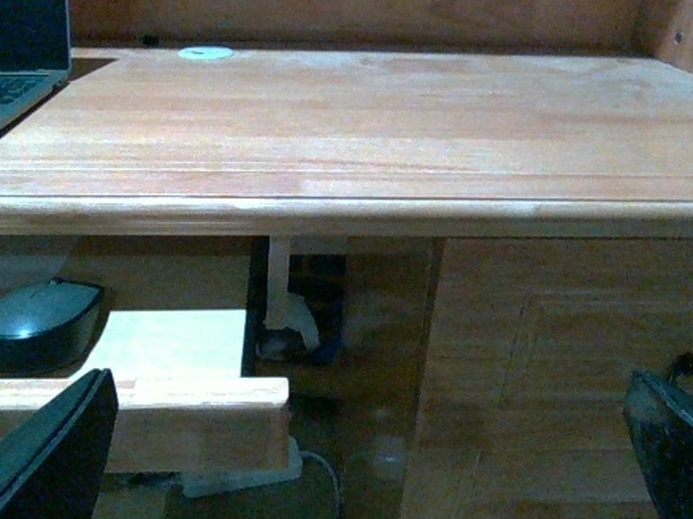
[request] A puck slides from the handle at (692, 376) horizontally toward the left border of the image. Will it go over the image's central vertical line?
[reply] yes
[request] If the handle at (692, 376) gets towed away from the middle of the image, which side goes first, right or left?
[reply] right
